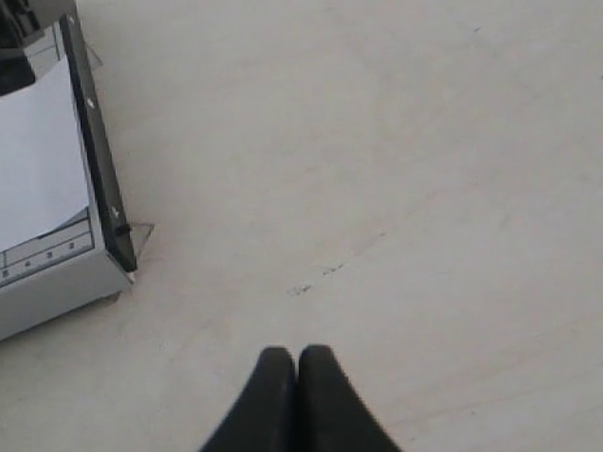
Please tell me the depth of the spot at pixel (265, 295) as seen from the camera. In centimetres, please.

28.7 cm

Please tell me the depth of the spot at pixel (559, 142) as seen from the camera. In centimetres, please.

29.9 cm

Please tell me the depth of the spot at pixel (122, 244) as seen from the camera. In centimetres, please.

28.8 cm

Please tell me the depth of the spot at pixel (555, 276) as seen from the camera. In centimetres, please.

26.4 cm

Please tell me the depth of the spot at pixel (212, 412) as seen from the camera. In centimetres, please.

26.3 cm

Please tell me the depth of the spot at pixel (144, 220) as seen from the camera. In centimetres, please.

32.6 cm

